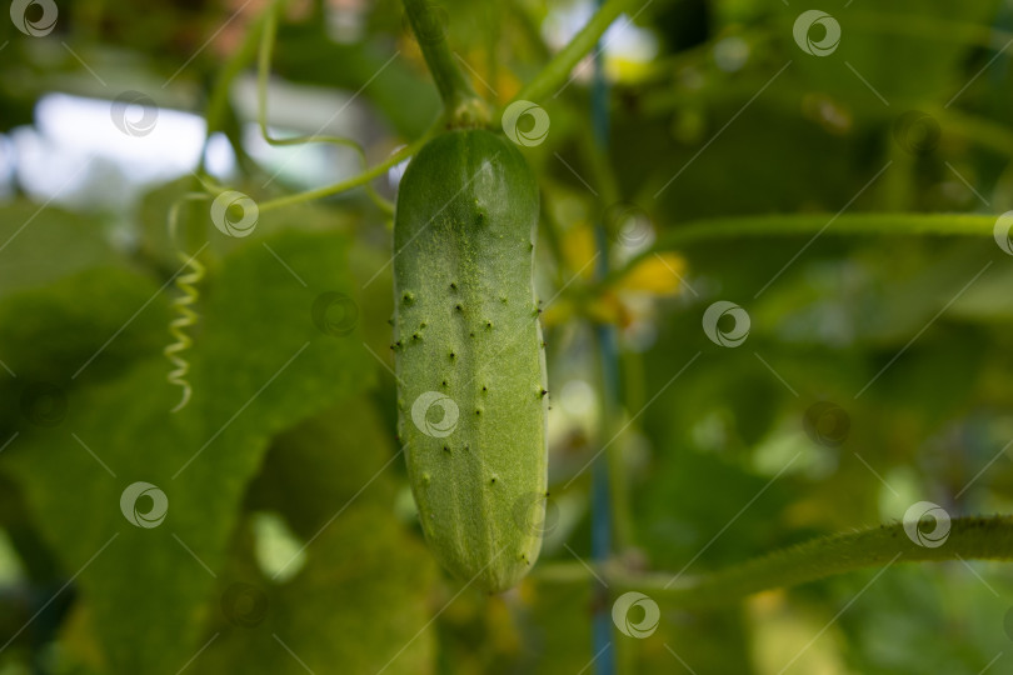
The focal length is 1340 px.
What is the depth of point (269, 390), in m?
0.35
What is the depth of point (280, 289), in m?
0.36
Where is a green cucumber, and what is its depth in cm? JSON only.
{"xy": [472, 354], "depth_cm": 26.1}
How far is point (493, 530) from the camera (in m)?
0.26
